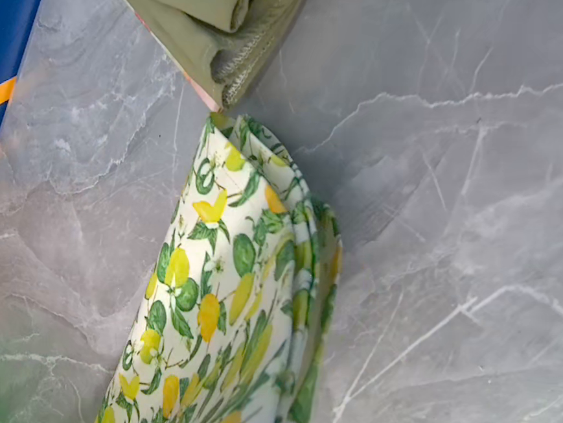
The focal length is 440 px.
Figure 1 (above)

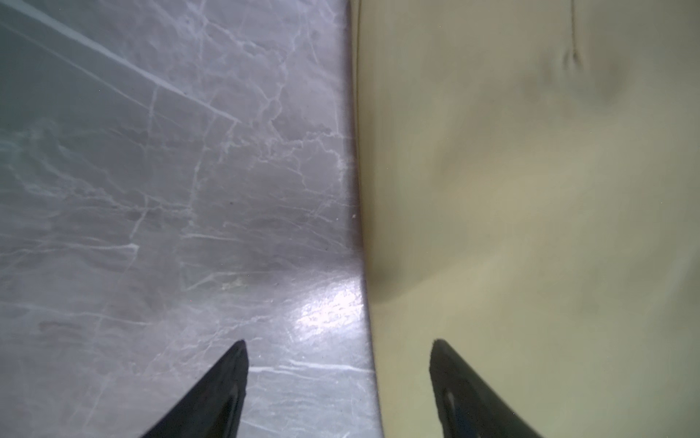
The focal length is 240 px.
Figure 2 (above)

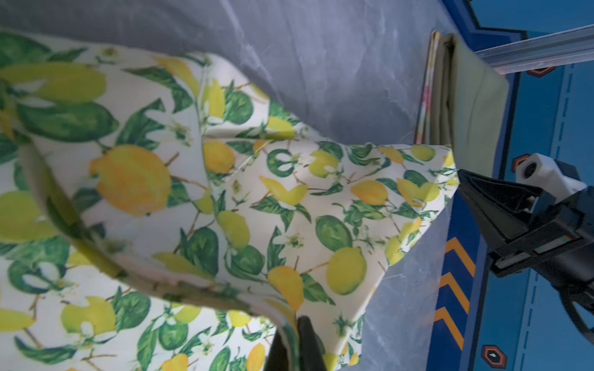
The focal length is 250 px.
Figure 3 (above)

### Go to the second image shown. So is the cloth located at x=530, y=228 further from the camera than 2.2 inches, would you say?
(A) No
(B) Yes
(B)

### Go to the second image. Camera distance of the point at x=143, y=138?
4 inches

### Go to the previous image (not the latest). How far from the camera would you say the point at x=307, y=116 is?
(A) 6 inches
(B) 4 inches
(B)

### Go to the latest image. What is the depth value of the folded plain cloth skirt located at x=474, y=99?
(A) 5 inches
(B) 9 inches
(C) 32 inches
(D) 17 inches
(D)

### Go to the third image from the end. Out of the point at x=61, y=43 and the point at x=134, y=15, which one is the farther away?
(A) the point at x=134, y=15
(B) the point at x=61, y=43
(B)

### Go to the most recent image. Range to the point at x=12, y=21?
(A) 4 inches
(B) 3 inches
(A)

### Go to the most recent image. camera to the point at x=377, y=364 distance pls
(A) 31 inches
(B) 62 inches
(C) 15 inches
(C)

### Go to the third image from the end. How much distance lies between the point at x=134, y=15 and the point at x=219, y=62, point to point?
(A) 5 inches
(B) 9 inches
(A)

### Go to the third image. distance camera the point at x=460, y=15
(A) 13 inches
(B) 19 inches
(B)

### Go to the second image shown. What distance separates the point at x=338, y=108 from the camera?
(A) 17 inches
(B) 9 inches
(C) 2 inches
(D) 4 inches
(D)

